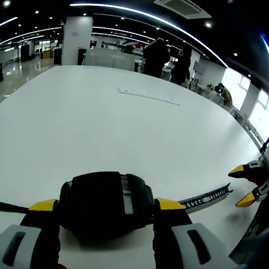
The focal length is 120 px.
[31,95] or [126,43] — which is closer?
[31,95]

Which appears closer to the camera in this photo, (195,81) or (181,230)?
(181,230)

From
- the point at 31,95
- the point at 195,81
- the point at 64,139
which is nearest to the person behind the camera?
the point at 64,139

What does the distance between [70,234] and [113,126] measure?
0.726ft

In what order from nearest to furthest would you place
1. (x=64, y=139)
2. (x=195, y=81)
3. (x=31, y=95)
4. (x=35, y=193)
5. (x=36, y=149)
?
(x=35, y=193), (x=36, y=149), (x=64, y=139), (x=31, y=95), (x=195, y=81)

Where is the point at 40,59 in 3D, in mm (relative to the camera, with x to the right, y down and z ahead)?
(-4234, -3781, 3659)

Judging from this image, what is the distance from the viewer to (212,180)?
0.746ft

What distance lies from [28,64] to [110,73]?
5345 mm

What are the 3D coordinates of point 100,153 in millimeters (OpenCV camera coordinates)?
(-57, 31, 198)

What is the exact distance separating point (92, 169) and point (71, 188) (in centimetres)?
9.6

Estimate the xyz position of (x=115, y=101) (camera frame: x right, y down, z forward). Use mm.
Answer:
(-56, -103, 365)

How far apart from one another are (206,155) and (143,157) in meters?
0.20

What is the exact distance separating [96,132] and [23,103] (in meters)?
0.26

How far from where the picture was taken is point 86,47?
4048 mm

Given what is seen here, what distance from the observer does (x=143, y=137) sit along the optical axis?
0.872ft

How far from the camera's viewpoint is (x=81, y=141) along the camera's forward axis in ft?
0.67

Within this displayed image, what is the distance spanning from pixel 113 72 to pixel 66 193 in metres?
0.79

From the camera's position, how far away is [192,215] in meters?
0.15

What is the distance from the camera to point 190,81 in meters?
3.49

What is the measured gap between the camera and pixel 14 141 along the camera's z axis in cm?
14.7

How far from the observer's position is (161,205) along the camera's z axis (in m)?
0.09

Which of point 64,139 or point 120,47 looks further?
point 120,47

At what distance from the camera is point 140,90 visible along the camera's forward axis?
0.53 metres
